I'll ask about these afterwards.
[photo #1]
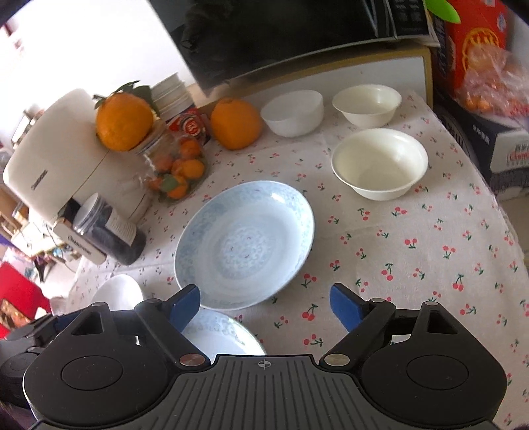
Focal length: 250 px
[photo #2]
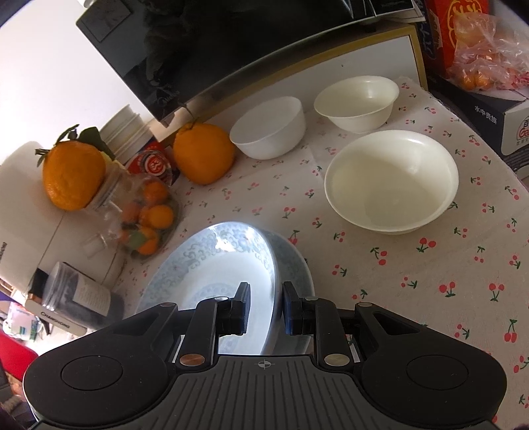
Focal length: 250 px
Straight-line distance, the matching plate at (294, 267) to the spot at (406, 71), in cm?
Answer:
41.7 cm
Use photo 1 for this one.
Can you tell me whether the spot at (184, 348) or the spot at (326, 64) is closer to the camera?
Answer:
the spot at (184, 348)
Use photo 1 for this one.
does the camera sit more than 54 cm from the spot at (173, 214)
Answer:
no
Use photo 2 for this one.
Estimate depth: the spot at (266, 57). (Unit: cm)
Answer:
28.2 cm
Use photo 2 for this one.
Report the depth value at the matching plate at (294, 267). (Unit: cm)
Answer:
15.3 cm
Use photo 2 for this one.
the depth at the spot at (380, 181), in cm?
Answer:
22.5 cm
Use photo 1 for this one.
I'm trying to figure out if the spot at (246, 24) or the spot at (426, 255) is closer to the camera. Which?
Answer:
the spot at (426, 255)
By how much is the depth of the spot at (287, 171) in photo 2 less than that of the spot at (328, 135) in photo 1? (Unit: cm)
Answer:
6.7 cm
